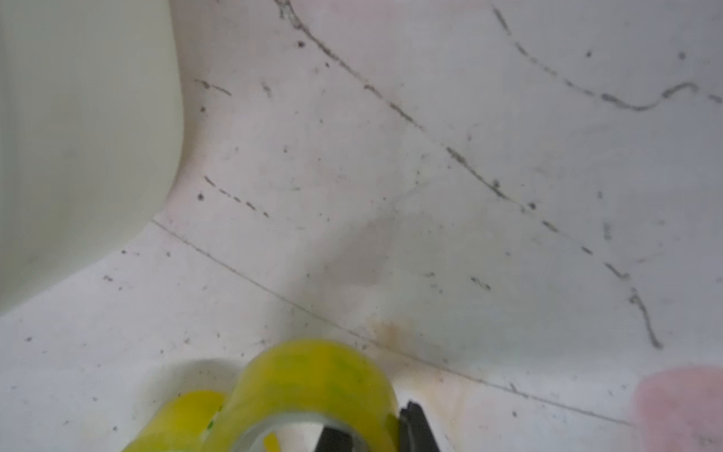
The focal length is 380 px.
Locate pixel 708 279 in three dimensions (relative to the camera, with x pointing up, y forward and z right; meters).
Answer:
(-0.014, 0.102, 0.096)

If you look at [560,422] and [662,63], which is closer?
[662,63]

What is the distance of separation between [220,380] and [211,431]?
0.042 meters

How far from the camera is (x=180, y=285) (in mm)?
120

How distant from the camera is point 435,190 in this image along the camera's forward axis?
10.6 centimetres

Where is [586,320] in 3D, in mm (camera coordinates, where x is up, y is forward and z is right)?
(-25, 109, 65)

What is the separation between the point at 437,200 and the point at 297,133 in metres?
0.043

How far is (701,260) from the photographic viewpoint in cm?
10.2

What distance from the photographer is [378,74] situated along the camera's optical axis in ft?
0.331

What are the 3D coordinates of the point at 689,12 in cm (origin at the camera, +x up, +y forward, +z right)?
(4.9, 9.0, 8.1)

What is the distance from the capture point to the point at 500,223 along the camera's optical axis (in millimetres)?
106

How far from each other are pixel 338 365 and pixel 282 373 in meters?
0.012

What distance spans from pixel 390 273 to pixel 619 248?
0.064m

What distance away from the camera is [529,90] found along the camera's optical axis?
0.098m

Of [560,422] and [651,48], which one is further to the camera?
[560,422]

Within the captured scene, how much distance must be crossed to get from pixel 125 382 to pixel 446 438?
0.349ft

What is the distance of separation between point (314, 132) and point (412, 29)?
1.44 inches

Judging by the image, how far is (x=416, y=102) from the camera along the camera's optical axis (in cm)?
10.1

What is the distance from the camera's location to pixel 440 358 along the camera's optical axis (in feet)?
0.381

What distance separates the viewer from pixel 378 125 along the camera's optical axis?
104mm
